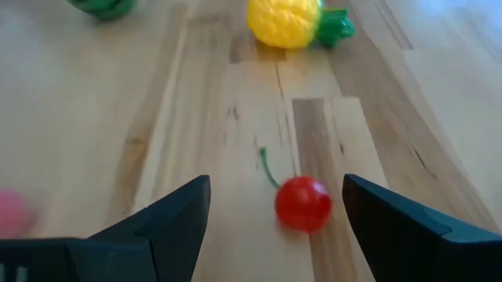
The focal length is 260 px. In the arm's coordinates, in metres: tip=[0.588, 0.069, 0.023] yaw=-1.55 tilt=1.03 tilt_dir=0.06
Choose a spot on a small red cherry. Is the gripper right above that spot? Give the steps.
Small red cherry: pixel (302, 204)
Going straight down, the gripper lands at: (278, 196)
Offset right in the picture: about 0.011 m
Offset up in the picture: about -0.006 m
Picture right, in the arm's axes = (cos(yaw), sin(yaw)) = (cos(-1.55), sin(-1.55)) = (0.021, -1.000)
Picture up, in the arm's axes = (-sin(yaw), cos(yaw)) = (1.000, 0.021)
Move = offset right * picture right + offset up * picture up = 0.011 * (0.021, -1.000) + (-0.006) * (1.000, 0.021) = (-0.006, -0.011) m
Goal = tip + move = (0.588, 0.069) + (-0.006, -0.011) = (0.582, 0.058) m
Length of the move = sqrt((-0.006)^2 + (-0.011)^2) = 0.013 m
Lined up (within 0.02 m)? 0.013 < 0.02, so yes
